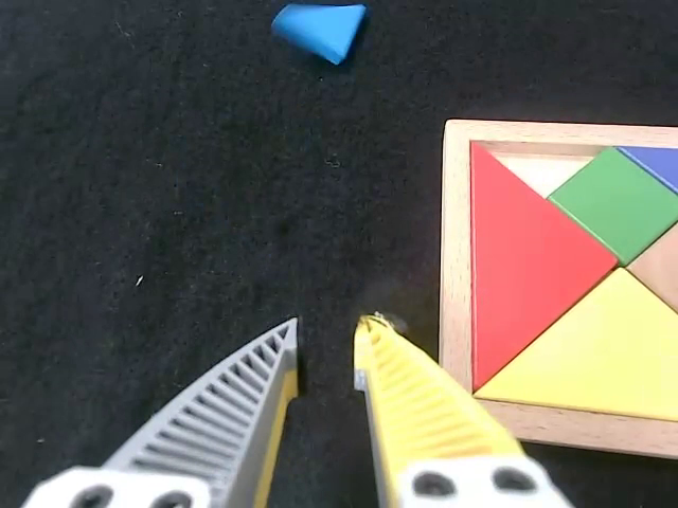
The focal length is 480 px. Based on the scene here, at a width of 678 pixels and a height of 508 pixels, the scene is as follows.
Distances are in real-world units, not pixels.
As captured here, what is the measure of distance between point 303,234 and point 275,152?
0.04 m

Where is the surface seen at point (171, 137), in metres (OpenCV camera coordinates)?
(-0.068, -0.048, 0.211)

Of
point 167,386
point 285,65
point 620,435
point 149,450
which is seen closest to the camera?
point 149,450

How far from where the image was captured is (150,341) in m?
0.17

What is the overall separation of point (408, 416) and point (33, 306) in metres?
0.15

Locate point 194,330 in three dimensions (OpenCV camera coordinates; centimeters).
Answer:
(-4.7, 2.9, 17.2)

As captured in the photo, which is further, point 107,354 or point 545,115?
point 545,115

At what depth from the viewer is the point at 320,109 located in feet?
0.69

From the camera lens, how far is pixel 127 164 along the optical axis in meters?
0.21

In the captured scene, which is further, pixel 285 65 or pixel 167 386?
pixel 285 65

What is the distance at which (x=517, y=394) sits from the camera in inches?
5.74

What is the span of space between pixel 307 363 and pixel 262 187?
0.07 metres

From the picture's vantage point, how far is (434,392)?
0.328ft

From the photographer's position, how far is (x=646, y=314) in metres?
0.15

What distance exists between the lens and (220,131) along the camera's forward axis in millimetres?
210

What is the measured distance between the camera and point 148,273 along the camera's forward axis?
0.18 meters

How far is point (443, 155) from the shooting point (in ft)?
0.63

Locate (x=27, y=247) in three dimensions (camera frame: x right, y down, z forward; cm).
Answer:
(-12.0, 0.0, 19.3)

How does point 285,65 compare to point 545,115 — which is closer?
point 545,115

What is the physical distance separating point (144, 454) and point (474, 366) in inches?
4.08

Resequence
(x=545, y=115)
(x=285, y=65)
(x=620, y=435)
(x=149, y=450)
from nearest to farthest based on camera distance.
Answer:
1. (x=149, y=450)
2. (x=620, y=435)
3. (x=545, y=115)
4. (x=285, y=65)

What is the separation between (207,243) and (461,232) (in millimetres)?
95
